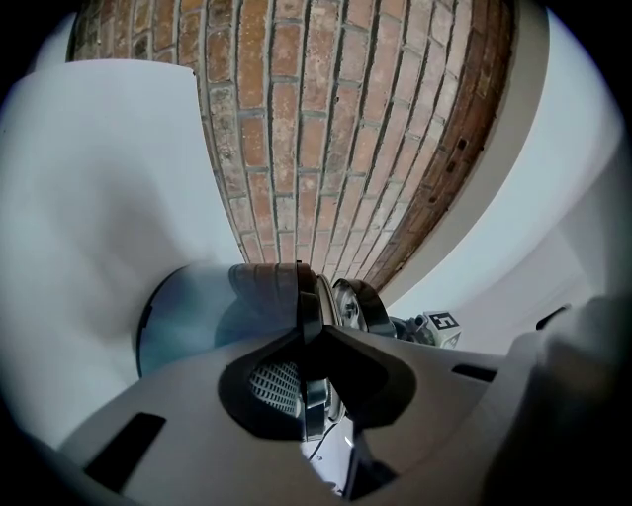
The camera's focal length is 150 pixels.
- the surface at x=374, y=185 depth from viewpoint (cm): 35.6
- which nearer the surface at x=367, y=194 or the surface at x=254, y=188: surface at x=254, y=188
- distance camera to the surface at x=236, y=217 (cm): 37.5
